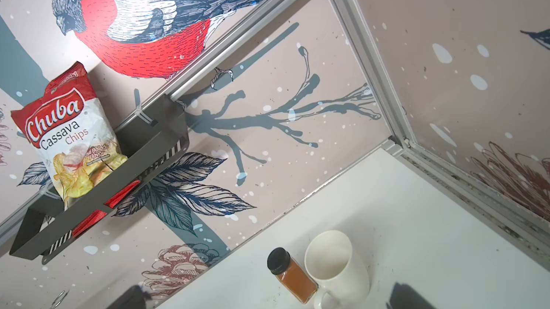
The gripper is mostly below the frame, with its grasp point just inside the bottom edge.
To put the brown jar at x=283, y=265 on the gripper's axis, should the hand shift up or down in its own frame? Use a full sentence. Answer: To aim directly at the brown jar at x=283, y=265, the end effector must shift, in its own frame, down.
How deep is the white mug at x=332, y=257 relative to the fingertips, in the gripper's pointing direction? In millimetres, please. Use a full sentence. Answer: Depth-wise, along the approach, the white mug at x=332, y=257 lies in front of the fingers by 255 millimetres.
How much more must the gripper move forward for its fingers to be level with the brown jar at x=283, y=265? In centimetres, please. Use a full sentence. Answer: The gripper's remaining advance to be level with the brown jar at x=283, y=265 is 24.4 centimetres.
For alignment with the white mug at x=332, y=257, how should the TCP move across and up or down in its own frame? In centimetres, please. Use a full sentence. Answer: The sideways and vertical offset from the gripper's axis to the white mug at x=332, y=257 is 10.7 centimetres to the right and 25.7 centimetres down.
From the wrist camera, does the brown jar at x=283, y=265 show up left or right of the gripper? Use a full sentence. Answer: With the gripper as reference, the brown jar at x=283, y=265 sits to the right.
